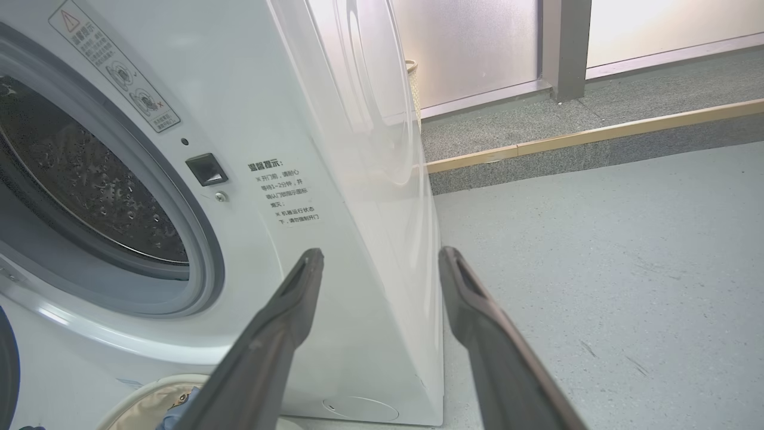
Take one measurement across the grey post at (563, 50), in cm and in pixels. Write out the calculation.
Real span: about 14.2 cm
Endpoints: (541, 50), (587, 50)
Span in the image = 587 - 541 = 46 px
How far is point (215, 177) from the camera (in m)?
0.22
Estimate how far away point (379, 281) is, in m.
0.24
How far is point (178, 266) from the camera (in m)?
0.42
